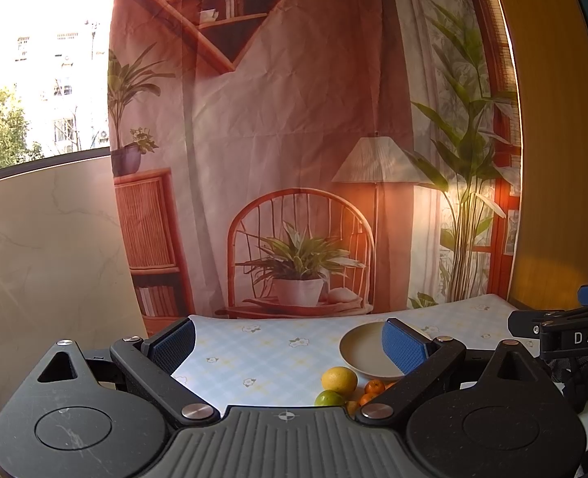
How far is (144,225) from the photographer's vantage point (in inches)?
31.57

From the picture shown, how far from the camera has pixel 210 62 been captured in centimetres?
67.5

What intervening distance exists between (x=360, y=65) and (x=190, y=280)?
2.488 ft

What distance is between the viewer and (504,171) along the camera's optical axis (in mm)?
746

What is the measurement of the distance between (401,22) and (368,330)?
2.646 ft

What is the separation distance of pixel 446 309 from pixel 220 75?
852 millimetres

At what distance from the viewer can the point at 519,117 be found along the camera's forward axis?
2.250ft

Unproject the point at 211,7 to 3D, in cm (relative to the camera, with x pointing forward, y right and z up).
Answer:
(62.3, -21.4, 62.0)

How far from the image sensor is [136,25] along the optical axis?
619 millimetres

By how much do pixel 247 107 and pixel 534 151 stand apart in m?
0.85

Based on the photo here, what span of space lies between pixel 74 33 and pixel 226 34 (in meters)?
1.34

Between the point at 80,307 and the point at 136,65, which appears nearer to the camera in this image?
the point at 136,65

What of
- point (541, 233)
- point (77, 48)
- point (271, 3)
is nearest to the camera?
point (271, 3)

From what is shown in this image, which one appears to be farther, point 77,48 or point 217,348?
point 77,48

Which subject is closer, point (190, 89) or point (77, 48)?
point (190, 89)

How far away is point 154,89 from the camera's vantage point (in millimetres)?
687

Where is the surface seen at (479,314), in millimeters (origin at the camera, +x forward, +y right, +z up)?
(678, 487, -193)

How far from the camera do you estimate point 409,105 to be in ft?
2.32

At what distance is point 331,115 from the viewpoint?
0.72 metres

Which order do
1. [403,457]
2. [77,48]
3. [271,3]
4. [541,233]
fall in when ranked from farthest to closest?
[77,48] → [541,233] → [271,3] → [403,457]

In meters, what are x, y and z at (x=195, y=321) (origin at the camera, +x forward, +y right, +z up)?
(0.772, -0.264, -0.221)

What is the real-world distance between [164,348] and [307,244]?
72.0cm

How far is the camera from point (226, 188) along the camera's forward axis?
0.78 metres
